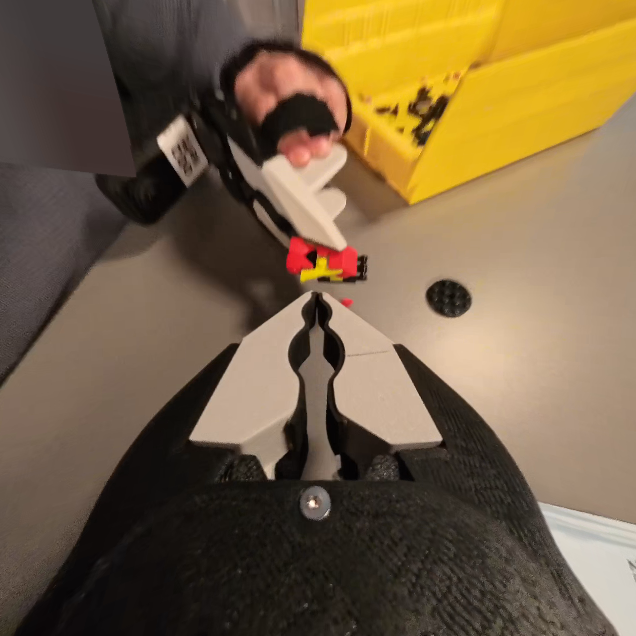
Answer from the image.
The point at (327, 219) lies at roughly 15 centimetres from the camera.
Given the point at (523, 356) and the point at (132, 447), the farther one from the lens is the point at (523, 356).
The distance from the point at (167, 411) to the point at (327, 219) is 12 centimetres.
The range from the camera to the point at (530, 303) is 20 centimetres.
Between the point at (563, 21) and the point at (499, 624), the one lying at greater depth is the point at (563, 21).
